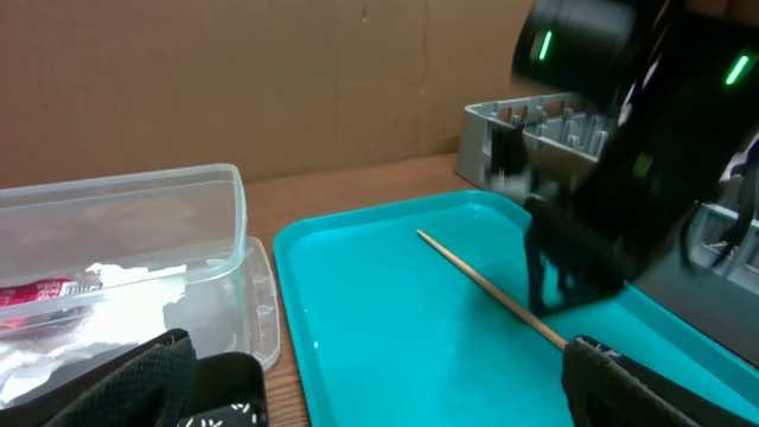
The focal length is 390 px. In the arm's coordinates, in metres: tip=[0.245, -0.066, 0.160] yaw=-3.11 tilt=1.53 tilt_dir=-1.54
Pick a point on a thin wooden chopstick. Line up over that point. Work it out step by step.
Thin wooden chopstick: at (476, 276)
Where the gripper would land: below the image
Error right in the image ≈ 0.097 m
Error up in the image ≈ 0.240 m
Image right, in the arm's axes = (cos(yaw), sin(yaw)) = (cos(-3.11), sin(-3.11)) = (-1.000, -0.032)
Image up, in the arm's axes = (-sin(yaw), cos(yaw)) = (0.032, -1.000)
Move = error right × image right + error up × image up = 0.097 × (-1.000, -0.032) + 0.240 × (0.032, -1.000) = (-0.089, -0.243) m
Goal = tip + move = (0.245, -0.066) + (-0.089, -0.243) = (0.156, -0.309) m
Distance to move = √((-0.089)² + (-0.243)²) = 0.259 m
Already lined up (within 0.02 m)? 0.259 ≥ 0.02, so no
